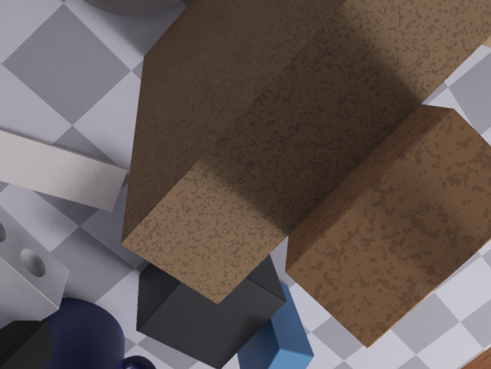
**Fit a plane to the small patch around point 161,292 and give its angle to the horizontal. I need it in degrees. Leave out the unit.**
90

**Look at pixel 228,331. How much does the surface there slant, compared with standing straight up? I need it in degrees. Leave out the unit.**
90

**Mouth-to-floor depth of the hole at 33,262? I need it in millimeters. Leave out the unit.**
4

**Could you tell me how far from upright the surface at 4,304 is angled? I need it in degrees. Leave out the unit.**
90

